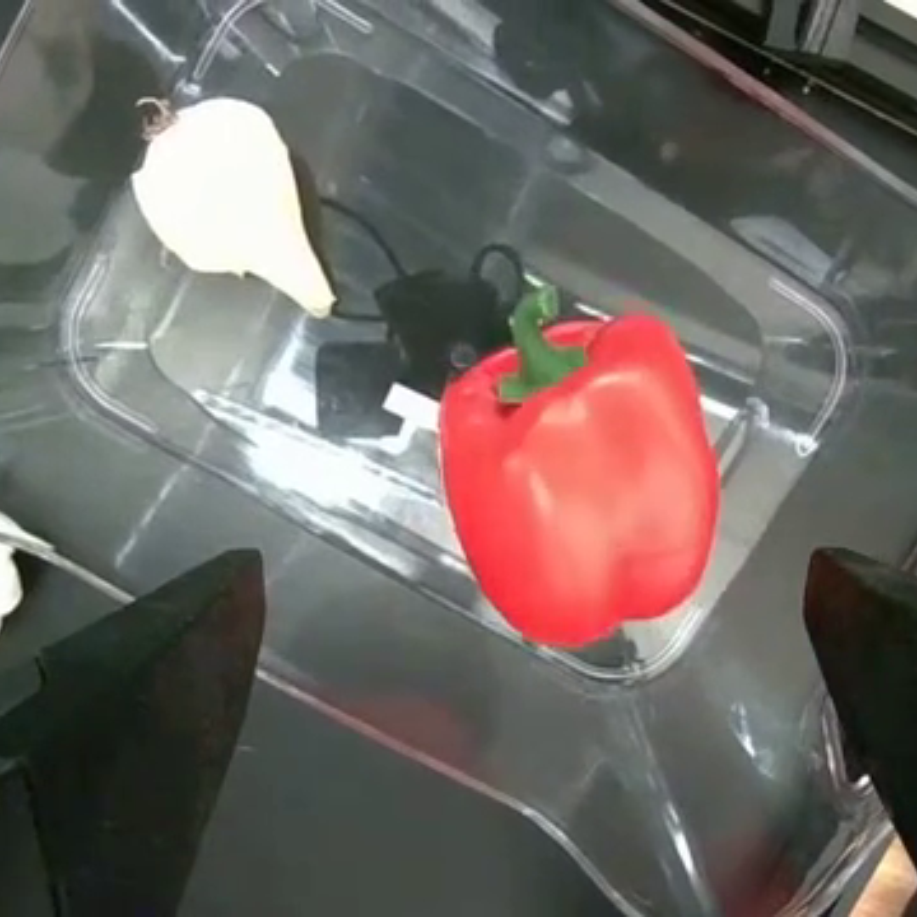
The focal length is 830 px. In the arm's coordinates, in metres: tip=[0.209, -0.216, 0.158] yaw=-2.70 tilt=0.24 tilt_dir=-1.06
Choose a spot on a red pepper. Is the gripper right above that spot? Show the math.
Red pepper: pixel (576, 485)
Where the gripper would land: (525, 486)
Offset right in the picture ≈ 0.013 m
Offset up in the picture ≈ 0.001 m
Picture right, in the arm's axes = (cos(yaw), sin(yaw)) = (cos(-2.70), sin(-2.70)) = (-0.904, -0.427)
Picture up, in the arm's axes = (-sin(yaw), cos(yaw)) = (0.427, -0.904)
Move = offset right × picture right + offset up × picture up = 0.013 × (-0.904, -0.427) + 0.001 × (0.427, -0.904) = (-0.011, -0.006) m
Target = tip + move = (0.209, -0.216) + (-0.011, -0.006) = (0.198, -0.222) m
Distance to move = √((-0.011)² + (-0.006)²) = 0.013 m
Lined up (within 0.02 m)? 0.013 < 0.02, so yes
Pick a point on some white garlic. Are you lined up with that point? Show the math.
White garlic: pixel (233, 207)
Where the gripper would land: (525, 486)
Offset right in the picture ≈ -0.080 m
Offset up in the picture ≈ 0.072 m
Picture right, in the arm's axes = (cos(yaw), sin(yaw)) = (cos(-2.70), sin(-2.70)) = (-0.904, -0.427)
Picture up, in the arm's axes = (-sin(yaw), cos(yaw)) = (0.427, -0.904)
Move = offset right × picture right + offset up × picture up = -0.080 × (-0.904, -0.427) + 0.072 × (0.427, -0.904) = (0.103, -0.031) m
Target = tip + move = (0.209, -0.216) + (0.103, -0.031) = (0.312, -0.247) m
Distance to move = √(0.103² + (-0.031)²) = 0.108 m
Lined up (within 0.02 m)? 0.108 ≥ 0.02, so no
